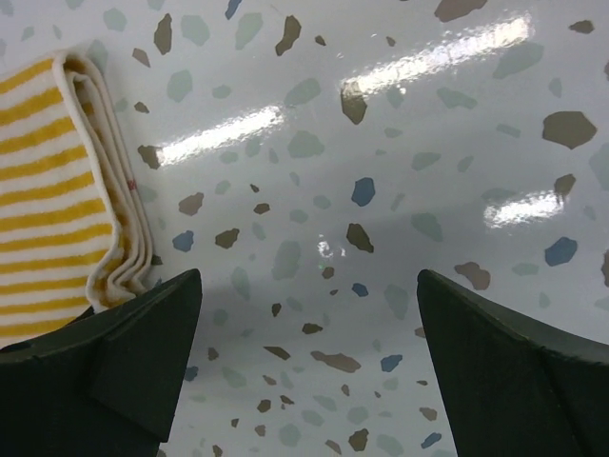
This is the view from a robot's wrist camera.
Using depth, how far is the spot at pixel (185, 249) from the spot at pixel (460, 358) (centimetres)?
18.7 centimetres
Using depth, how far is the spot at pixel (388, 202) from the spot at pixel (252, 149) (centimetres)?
8.1 centimetres
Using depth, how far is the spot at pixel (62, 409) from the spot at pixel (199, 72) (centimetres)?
18.7 centimetres
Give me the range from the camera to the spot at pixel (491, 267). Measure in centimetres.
19.2 centimetres
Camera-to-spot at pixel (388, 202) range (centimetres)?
19.8 centimetres
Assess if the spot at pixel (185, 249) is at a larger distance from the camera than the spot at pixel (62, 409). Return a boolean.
True
